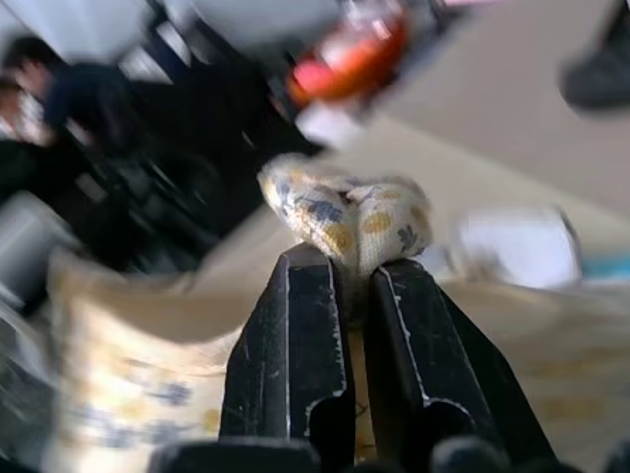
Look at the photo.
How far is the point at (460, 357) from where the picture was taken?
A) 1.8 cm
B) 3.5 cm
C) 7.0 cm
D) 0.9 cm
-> C)
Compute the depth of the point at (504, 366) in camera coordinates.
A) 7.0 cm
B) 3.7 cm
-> A)
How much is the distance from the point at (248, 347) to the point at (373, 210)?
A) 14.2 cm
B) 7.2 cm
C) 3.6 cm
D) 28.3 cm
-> C)
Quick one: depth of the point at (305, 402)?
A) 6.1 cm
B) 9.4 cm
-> A)
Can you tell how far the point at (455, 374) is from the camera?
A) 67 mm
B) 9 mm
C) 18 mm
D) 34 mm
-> A)
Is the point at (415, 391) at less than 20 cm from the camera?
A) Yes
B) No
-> A)
